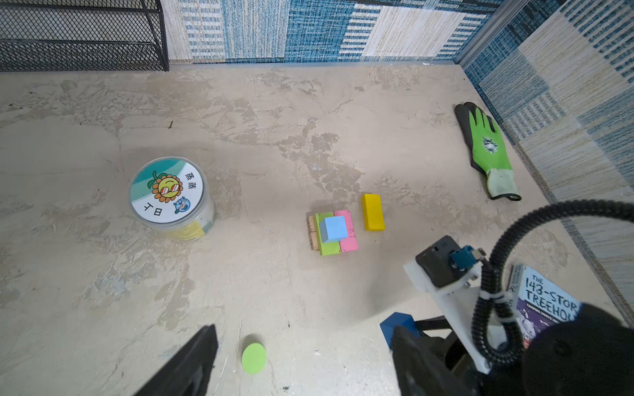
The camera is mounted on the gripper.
Operator: From the camera's point of view, is the light-blue cube near (333, 228) or the round tin near (172, 191) farther away?
A. the light-blue cube B. the round tin
Robot: A. the light-blue cube
Operator: The spot at pixel (257, 370) — depth?
A. 0.270 m B. 0.476 m C. 0.838 m
Robot: A. 0.270 m
Operator: Tell me whether the spot at pixel (325, 254) is closer to the camera than the spot at pixel (178, 193).
A. No B. Yes
Robot: A. No
Operator: Which one is more distant from the lens: the spot at pixel (81, 36) or the spot at pixel (253, 46)?
A. the spot at pixel (253, 46) B. the spot at pixel (81, 36)
Robot: A. the spot at pixel (253, 46)
Operator: depth from camera for the spot at pixel (203, 273)
A. 0.488 m B. 0.769 m C. 0.310 m
Robot: C. 0.310 m
Operator: Determine whether the spot at pixel (394, 144) is located at a distance greater than 0.21 m from the camera.
A. No B. Yes
Robot: B. Yes
Operator: What distance is there between the light-blue cube near (333, 228) and the round tin near (172, 191)?
A. 0.382 m B. 0.111 m C. 0.206 m
Robot: C. 0.206 m
